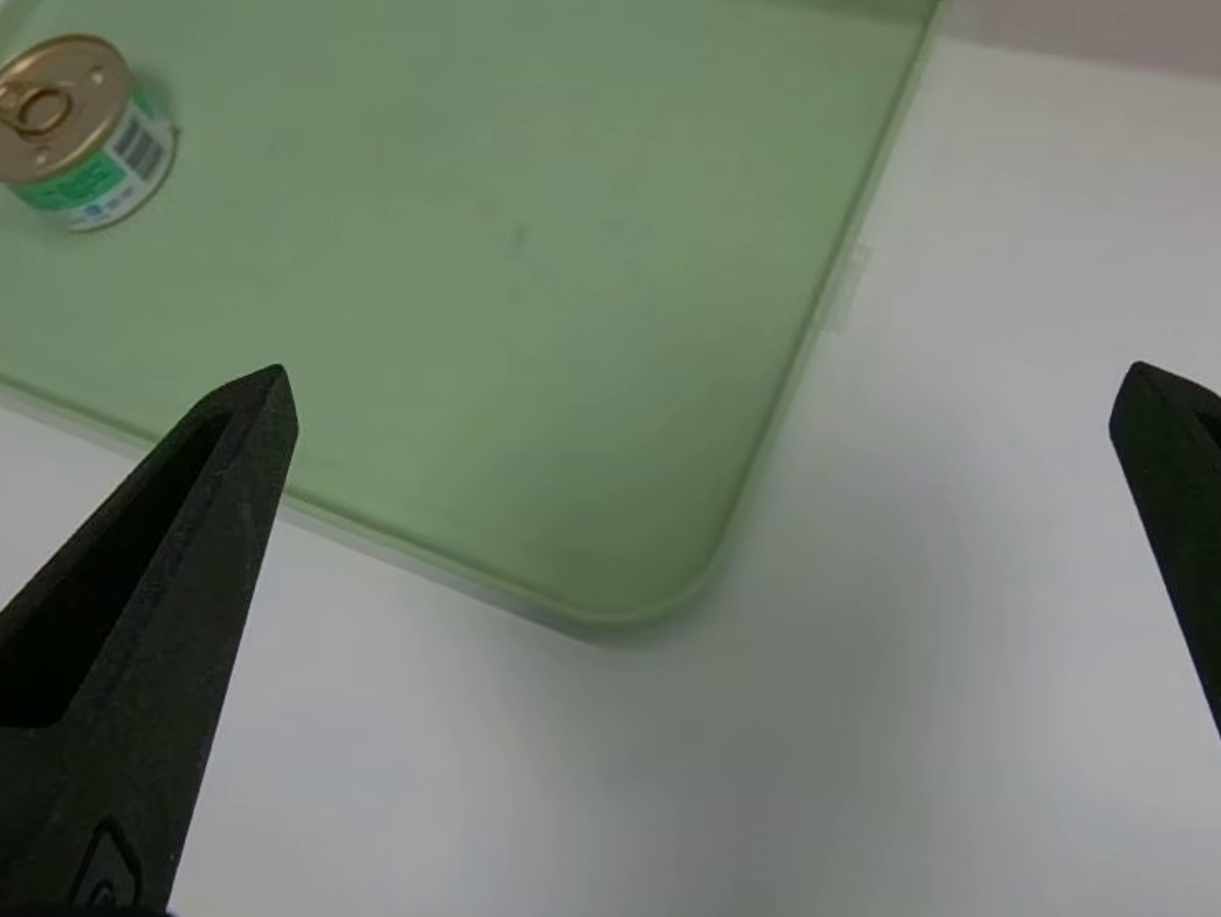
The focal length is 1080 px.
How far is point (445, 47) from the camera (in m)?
0.396
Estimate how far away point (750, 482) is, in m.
0.300
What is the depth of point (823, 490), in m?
0.301
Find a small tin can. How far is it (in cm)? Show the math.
Position in the image: (65, 126)
Edges: (3, 66), (141, 204)
Span in the image = sqrt((141 - 3)**2 + (204 - 66)**2) = 195 px
Real span ~ 7.5 cm
Depth = focal length * real span / span in the image = 1080 * 7.5 / 195 = 41.5 cm
